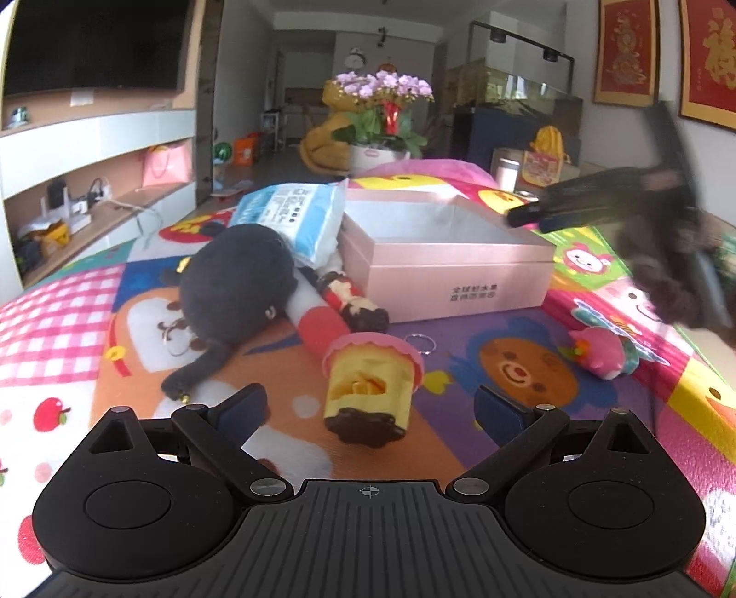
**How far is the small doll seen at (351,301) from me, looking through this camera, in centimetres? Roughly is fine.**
That's 24cm.

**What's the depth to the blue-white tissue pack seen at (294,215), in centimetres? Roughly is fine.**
It's 25cm away.

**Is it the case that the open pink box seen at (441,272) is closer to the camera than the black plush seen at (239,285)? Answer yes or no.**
No.

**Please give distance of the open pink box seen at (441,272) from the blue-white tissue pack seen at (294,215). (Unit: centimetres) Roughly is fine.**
Around 12cm.

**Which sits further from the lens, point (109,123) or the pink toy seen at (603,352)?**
Point (109,123) is further away.

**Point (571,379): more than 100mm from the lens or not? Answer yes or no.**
Yes.

